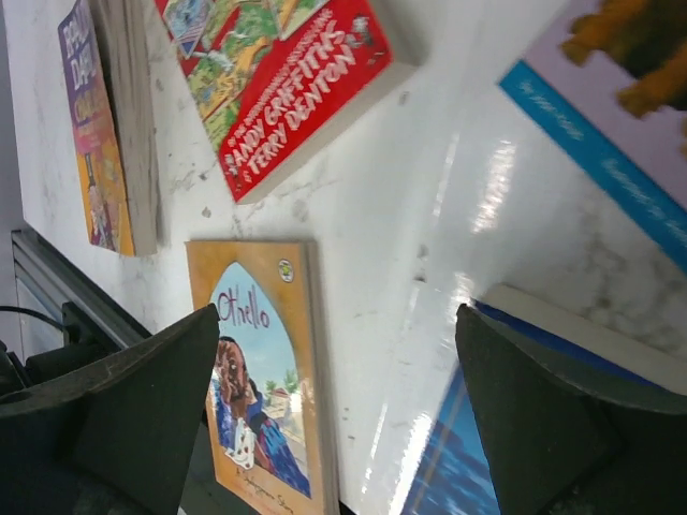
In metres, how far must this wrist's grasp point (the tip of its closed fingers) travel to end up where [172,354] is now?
0.058

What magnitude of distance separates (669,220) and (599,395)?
0.089m

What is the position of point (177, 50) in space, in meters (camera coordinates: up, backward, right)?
(0.130, -0.260, -0.102)

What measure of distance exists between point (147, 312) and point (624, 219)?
0.372 meters

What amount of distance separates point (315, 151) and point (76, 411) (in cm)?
17.5

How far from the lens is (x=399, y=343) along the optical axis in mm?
213

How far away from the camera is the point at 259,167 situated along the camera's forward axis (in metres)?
0.231

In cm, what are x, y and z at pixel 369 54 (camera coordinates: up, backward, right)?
(8.5, -17.4, 1.2)

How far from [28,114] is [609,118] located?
0.597 metres

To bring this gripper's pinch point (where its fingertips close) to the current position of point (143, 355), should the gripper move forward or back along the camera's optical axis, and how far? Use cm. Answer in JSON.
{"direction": "back", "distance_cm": 5.0}

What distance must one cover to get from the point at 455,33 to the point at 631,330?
132mm

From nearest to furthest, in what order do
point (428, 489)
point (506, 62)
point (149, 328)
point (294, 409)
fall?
1. point (506, 62)
2. point (428, 489)
3. point (294, 409)
4. point (149, 328)

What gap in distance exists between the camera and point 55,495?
0.066 m

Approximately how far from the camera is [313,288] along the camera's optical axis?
0.240 metres

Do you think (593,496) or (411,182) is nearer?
(593,496)

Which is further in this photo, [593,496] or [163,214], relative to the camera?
[163,214]

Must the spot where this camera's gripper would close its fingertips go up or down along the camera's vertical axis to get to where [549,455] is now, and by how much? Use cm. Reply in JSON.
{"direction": "down", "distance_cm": 1.9}

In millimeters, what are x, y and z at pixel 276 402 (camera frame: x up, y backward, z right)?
(-93, -269, -42)

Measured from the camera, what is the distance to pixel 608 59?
0.442 feet

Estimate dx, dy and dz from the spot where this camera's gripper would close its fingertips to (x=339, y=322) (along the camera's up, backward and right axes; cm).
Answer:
(-1.5, -8.8, 0.1)

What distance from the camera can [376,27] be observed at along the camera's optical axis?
6.67 inches

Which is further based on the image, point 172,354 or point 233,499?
point 233,499

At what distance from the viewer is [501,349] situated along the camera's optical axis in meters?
0.107

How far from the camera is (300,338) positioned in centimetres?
24.1

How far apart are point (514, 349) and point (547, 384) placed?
0.018 m

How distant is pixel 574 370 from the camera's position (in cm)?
8.7

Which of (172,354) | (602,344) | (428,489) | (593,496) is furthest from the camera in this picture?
(428,489)
